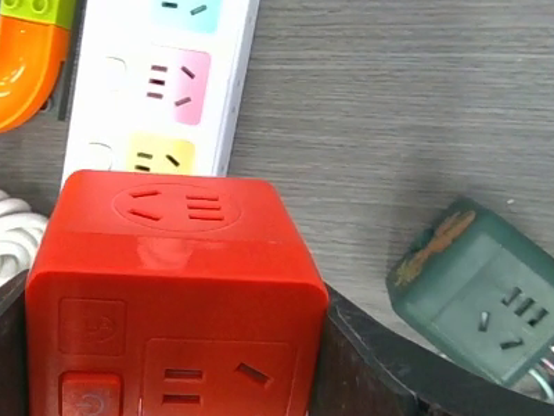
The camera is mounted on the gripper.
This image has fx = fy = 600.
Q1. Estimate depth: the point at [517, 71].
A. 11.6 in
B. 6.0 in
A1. A. 11.6 in

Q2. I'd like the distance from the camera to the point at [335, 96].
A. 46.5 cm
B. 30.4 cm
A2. B. 30.4 cm

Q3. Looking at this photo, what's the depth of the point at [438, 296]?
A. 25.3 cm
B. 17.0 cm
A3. A. 25.3 cm

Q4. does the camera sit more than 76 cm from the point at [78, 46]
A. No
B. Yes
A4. A. No

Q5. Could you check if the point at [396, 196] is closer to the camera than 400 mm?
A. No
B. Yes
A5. B. Yes

